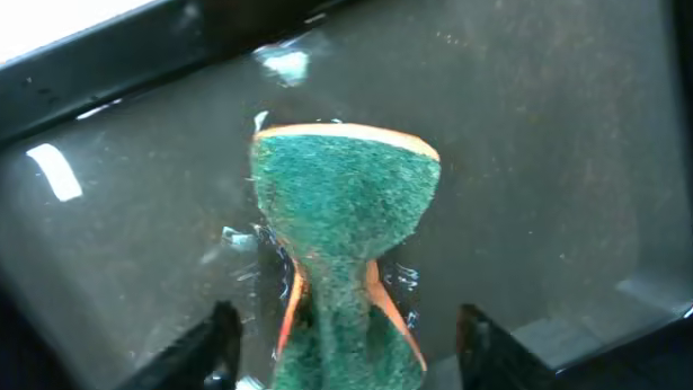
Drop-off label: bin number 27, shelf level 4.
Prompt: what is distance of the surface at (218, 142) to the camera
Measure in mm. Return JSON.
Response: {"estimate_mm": 124}

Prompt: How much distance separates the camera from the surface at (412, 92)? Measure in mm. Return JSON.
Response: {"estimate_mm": 128}

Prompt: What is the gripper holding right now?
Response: Nothing, it looks open.

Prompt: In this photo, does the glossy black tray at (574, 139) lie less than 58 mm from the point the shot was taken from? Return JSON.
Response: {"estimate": false}

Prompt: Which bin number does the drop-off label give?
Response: The label gives bin number 27.

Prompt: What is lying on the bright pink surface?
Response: The surface is dark grey, not pink.

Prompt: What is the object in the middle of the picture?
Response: It is a green scrubbing sponge with orange edges.

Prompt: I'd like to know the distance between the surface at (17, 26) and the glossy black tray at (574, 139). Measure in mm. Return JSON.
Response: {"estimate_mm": 193}

